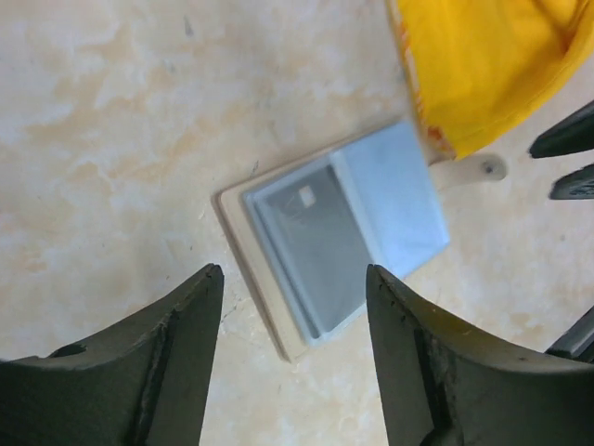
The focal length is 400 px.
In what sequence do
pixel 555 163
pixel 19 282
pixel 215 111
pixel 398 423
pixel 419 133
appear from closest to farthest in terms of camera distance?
pixel 398 423 < pixel 19 282 < pixel 215 111 < pixel 419 133 < pixel 555 163

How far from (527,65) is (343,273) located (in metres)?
0.276

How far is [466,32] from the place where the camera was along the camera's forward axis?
0.318 metres

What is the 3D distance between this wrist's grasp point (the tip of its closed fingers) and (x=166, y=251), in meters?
0.079

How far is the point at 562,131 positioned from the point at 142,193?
186 millimetres

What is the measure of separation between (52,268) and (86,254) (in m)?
0.015

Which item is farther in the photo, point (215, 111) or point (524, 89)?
point (524, 89)

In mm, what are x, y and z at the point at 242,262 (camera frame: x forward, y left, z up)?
(218, 30, -21)

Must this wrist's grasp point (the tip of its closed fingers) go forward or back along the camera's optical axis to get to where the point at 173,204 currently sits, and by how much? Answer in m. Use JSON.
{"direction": "forward", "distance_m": 0.051}

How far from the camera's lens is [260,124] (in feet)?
0.749

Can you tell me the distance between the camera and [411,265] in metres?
0.273

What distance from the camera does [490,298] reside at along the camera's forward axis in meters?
0.330

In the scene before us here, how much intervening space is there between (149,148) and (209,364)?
11.8 cm

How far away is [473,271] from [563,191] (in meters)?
0.173

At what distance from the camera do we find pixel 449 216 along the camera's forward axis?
1.015 ft

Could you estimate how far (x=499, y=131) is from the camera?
0.297m

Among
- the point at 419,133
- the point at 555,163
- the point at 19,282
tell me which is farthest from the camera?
the point at 555,163

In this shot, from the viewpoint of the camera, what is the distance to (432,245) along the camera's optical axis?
0.931ft

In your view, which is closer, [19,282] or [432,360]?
[432,360]

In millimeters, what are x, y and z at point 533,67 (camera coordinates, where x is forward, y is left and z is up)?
(359, -212, 140)

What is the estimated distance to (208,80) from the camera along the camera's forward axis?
213 mm

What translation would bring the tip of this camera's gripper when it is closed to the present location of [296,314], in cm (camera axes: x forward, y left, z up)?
(7.6, -0.1, -3.2)

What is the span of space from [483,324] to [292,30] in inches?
10.37

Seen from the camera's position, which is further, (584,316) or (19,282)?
(584,316)

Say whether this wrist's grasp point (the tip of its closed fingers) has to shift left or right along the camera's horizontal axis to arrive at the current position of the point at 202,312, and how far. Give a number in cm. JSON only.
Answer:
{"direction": "left", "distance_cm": 2.5}

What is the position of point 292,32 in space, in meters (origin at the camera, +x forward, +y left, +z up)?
(0.243, 0.003, 0.116)

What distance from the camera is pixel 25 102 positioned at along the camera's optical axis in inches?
6.67
